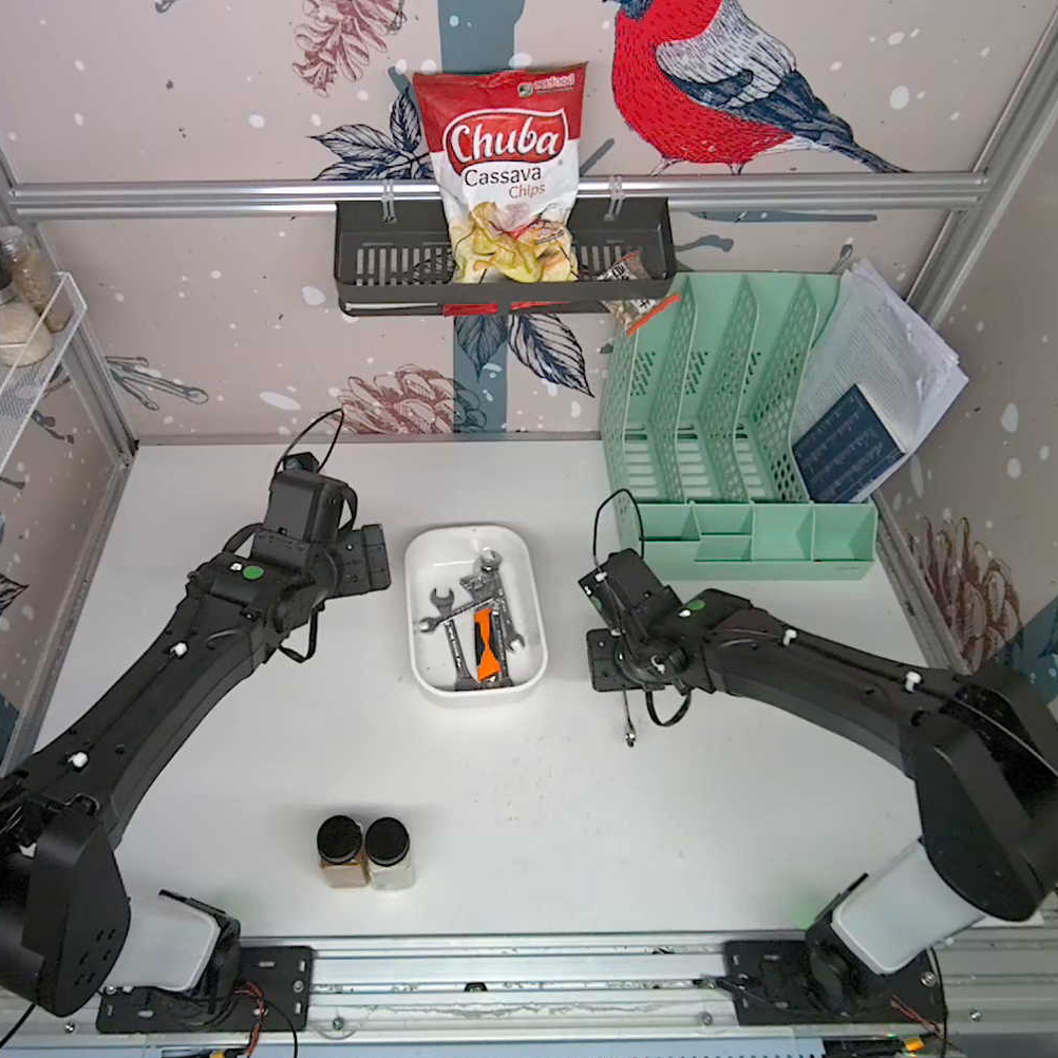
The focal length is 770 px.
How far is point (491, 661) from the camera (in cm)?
96.8
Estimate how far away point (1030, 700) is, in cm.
47.4
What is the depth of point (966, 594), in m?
1.025
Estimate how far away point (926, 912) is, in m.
0.548
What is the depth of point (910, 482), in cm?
113.9
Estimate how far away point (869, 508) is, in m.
1.038
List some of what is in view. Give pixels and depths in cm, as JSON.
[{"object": "white plastic storage box", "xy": [476, 600], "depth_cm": 102.5}, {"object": "small silver open-end wrench", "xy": [433, 623], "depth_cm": 100.5}, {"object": "long silver combination wrench", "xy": [463, 683], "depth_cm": 96.2}, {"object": "dark blue notebook", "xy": [851, 445], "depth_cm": 104.0}, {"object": "white spice jar black lid", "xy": [389, 851], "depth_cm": 73.2}, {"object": "green plastic file organizer", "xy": [701, 482], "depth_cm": 117.9}]
